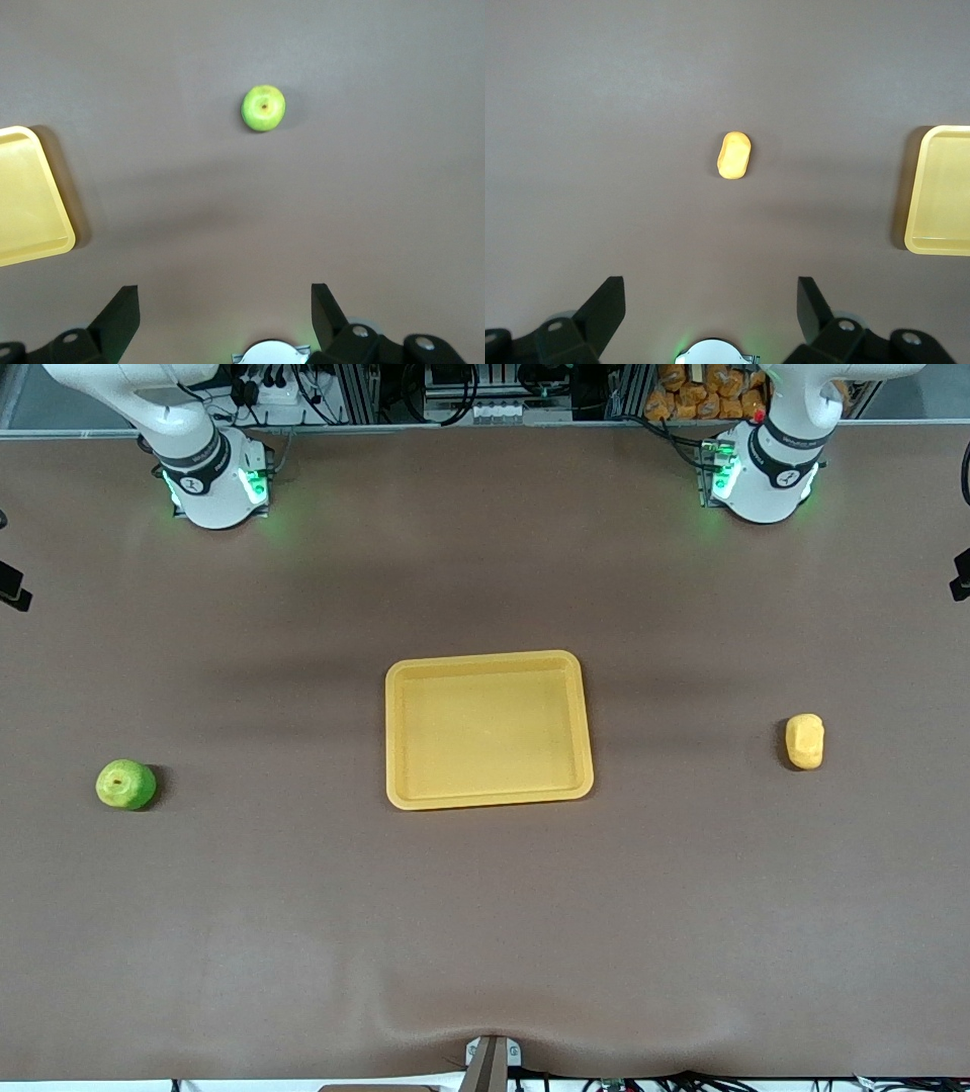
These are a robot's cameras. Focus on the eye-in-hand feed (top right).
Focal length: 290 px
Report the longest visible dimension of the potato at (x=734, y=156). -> 9.4 centimetres.
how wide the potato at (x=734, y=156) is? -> 5.7 centimetres.
